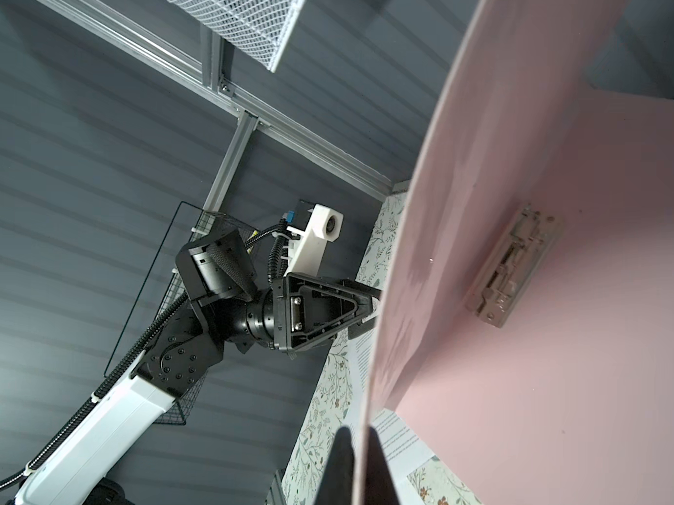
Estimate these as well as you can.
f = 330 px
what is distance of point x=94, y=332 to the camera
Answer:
It's 27.0 in away.
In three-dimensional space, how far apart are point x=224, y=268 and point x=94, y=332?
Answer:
That's roughly 20.0 in.
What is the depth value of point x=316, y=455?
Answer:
Close to 26.7 in.
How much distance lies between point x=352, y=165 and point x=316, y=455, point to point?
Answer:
Straight line: 24.6 in.
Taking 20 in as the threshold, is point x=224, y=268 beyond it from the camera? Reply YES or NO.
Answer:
NO
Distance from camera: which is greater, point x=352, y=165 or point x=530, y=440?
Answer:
That's point x=352, y=165.
